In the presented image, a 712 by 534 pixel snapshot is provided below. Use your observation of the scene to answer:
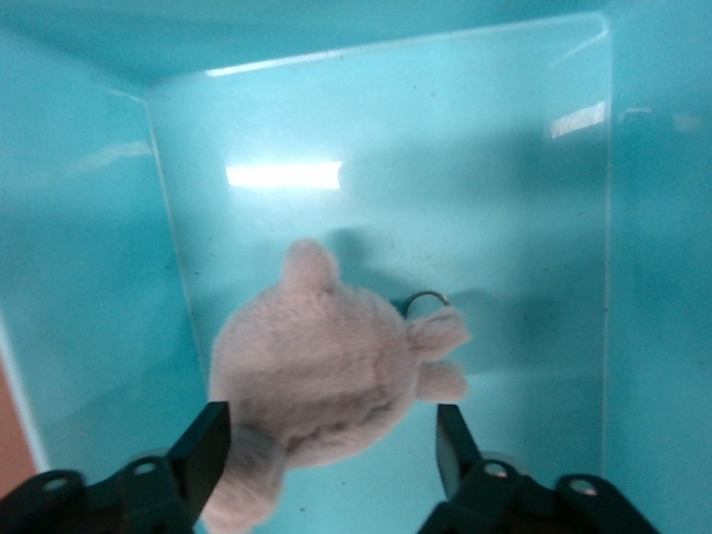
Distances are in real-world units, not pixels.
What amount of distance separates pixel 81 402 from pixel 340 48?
18.5cm

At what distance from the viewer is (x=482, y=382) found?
0.749 ft

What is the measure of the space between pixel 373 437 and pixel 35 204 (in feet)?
0.483

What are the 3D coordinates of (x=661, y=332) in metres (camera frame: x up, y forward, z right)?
(-0.025, 0.178, 0.126)

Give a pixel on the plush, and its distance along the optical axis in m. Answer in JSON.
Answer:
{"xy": [317, 368], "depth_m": 0.154}

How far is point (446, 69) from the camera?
0.195 metres

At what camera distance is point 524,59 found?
19.1 cm

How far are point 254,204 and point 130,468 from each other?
137mm

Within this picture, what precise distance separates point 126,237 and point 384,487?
0.194m

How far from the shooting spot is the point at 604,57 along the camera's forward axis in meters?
0.188

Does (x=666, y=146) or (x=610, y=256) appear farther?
(x=610, y=256)

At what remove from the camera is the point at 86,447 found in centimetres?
16.4

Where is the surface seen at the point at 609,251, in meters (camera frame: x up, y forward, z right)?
(0.010, 0.206, 0.120)

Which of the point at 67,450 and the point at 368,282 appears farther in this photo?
the point at 368,282

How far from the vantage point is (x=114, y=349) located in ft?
0.596

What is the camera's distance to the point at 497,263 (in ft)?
0.699

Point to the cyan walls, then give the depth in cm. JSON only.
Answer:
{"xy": [78, 279], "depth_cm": 16.6}

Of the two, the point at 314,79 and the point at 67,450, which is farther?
the point at 314,79

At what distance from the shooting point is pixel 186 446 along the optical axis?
0.123 m
